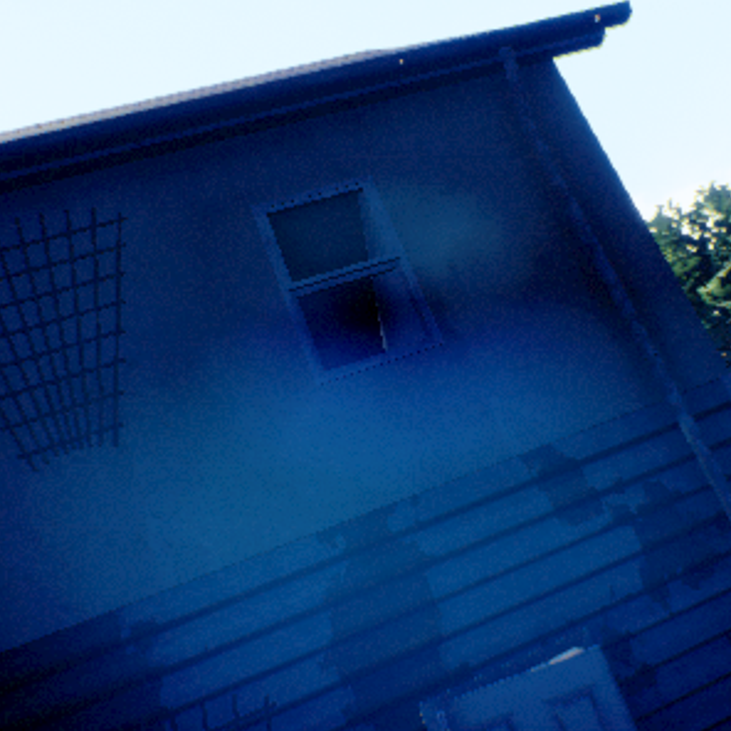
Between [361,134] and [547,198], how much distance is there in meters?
1.67

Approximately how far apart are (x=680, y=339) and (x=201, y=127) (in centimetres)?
422

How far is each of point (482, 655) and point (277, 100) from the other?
14.4ft

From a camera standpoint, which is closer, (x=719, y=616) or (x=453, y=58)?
(x=719, y=616)

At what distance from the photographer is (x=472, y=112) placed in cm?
681

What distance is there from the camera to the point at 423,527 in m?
5.58

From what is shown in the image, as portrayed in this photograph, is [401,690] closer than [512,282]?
Yes

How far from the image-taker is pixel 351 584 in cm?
541

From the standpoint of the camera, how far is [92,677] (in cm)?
509

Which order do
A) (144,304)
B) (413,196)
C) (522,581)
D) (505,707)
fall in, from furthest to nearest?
(413,196) > (144,304) > (522,581) > (505,707)

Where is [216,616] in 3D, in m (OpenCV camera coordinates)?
(-0.96, 1.60, 5.27)

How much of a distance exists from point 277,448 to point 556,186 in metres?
3.16

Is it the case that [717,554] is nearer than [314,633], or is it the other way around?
[314,633]

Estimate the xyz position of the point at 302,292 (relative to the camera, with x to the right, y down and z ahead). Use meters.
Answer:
(-0.48, -0.58, 6.13)

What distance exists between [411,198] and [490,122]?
110 cm

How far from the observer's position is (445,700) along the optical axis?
5.21 metres

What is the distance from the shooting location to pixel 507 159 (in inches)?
263

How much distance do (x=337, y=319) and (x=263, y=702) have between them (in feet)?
35.4

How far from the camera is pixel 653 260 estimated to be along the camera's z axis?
21.2 ft

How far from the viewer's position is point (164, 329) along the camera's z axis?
588 centimetres

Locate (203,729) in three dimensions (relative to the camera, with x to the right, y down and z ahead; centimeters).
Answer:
(-98, 221, 505)

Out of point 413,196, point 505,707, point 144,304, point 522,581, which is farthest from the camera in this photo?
point 413,196

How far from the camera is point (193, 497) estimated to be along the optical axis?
18.1 feet
